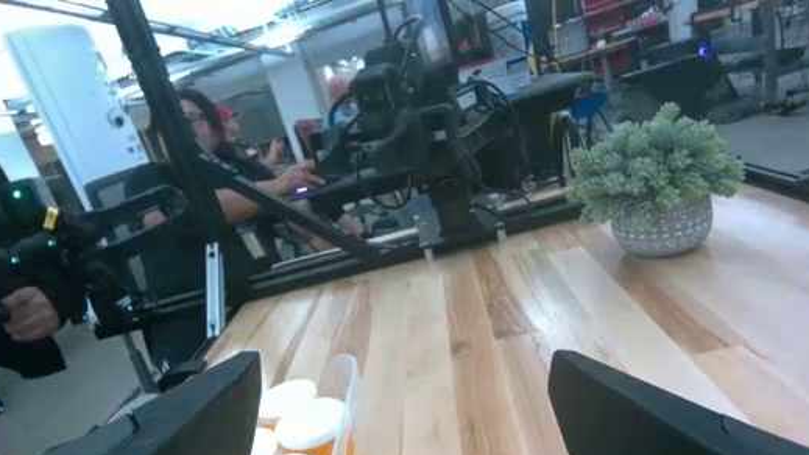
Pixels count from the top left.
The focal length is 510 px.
In Hebrew reading order, which of the spiky green plant or the white cap at (306, 429) would be read first?
1. the white cap 2. the spiky green plant
=> 2
Pushing a blind up over this picture from the bottom, which disappears first: the spiky green plant or the white cap at (306, 429)?
1. the spiky green plant 2. the white cap
=> 2
If air were blown at the spiky green plant from the photo's middle outward, which way would the spiky green plant be pushed, left or right?
1. left 2. right
=> 2
Scanning the photo bottom row first and moving up, which gets encountered later, the spiky green plant or the white cap at (306, 429)?
1. the white cap 2. the spiky green plant
=> 2
In a depth map coloured red for near and blue for far, would the white cap at (306, 429) be bluer than the spiky green plant?
1. yes 2. no
=> 2
